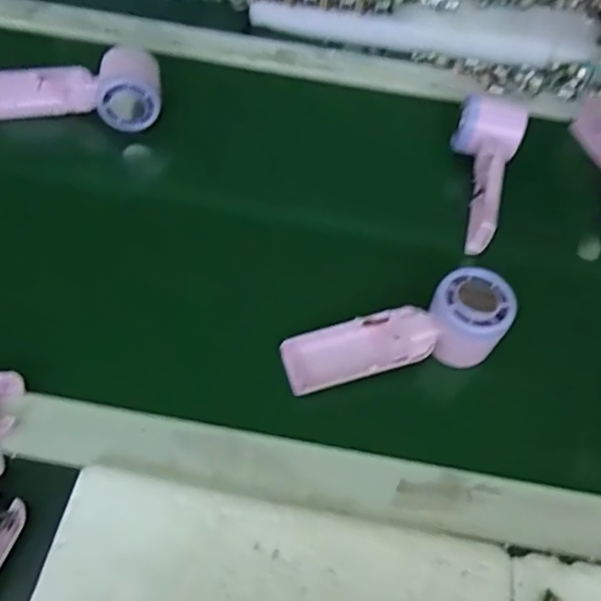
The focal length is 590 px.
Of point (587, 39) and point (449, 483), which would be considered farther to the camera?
point (587, 39)

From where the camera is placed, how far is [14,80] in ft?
1.735

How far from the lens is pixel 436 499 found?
15.27 inches

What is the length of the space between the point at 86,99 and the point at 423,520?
0.466m

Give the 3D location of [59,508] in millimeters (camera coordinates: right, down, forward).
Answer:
(-146, 126, 359)

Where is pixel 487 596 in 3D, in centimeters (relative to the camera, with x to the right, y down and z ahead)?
(11.1, 17.5, 35.0)

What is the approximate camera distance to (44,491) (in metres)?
0.362

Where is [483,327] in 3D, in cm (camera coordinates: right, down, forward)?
(12.9, 1.9, 41.5)

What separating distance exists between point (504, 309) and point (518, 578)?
0.567 ft

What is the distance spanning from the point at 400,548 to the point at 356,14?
0.537m

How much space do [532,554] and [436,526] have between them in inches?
2.37

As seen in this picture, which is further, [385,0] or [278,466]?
[385,0]

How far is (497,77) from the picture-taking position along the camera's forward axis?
630mm

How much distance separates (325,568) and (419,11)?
57.2cm

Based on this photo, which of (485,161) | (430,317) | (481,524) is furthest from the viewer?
(485,161)

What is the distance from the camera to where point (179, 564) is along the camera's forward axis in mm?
345

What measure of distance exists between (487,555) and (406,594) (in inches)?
2.36

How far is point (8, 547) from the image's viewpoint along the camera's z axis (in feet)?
1.129

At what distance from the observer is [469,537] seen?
1.235 feet

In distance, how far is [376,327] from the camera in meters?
0.438

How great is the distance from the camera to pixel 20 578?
339 mm

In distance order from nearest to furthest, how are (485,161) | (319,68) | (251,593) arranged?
1. (251,593)
2. (485,161)
3. (319,68)

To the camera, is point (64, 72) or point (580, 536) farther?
point (64, 72)
